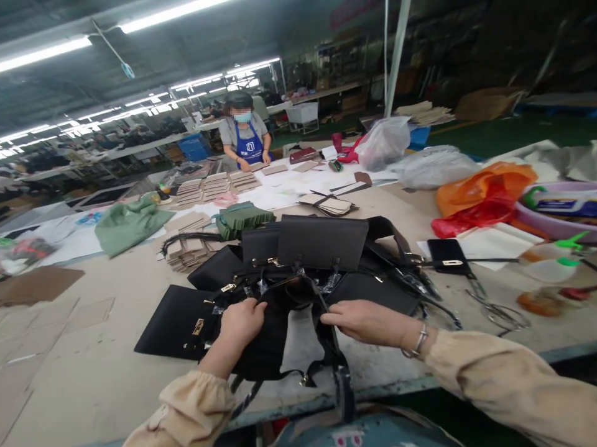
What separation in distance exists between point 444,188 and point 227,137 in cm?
145.7

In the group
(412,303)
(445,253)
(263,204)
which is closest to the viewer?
(412,303)

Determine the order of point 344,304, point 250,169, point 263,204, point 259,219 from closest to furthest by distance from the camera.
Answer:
point 344,304 < point 259,219 < point 263,204 < point 250,169

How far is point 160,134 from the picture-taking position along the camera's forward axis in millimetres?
3759

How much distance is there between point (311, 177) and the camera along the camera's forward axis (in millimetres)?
1330

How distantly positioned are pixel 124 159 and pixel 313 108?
527.9 cm

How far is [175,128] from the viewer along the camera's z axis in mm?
3933

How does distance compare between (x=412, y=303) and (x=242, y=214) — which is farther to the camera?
(x=242, y=214)

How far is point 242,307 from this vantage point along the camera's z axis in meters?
0.33

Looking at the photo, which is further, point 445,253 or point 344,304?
point 445,253

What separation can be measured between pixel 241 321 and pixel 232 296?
338 mm

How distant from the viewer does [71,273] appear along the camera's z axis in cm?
81.3

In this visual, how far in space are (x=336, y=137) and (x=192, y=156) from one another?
11.154ft

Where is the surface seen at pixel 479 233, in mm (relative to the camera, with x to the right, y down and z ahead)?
(588, 49, 765)

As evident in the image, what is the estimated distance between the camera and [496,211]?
77.7cm

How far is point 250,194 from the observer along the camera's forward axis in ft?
4.17

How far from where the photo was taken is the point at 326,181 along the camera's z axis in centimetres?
124.9

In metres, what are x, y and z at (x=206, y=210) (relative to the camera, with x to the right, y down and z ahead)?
(-0.593, -0.113, 1.143)

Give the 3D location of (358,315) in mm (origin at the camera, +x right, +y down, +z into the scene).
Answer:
(89, 191, 315)

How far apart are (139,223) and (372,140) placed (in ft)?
4.93

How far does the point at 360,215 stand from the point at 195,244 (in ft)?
2.38

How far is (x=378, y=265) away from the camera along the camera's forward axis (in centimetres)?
58.9
